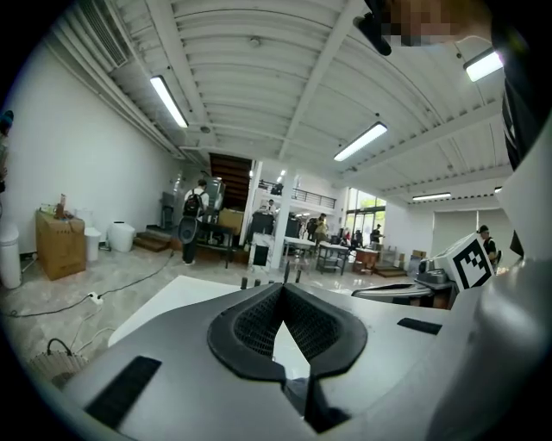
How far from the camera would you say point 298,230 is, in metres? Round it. 3.58 metres or so.
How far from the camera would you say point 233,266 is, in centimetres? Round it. About 265 centimetres.
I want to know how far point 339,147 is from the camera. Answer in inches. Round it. Estimated at 95 inches.
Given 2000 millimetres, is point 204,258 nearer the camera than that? No
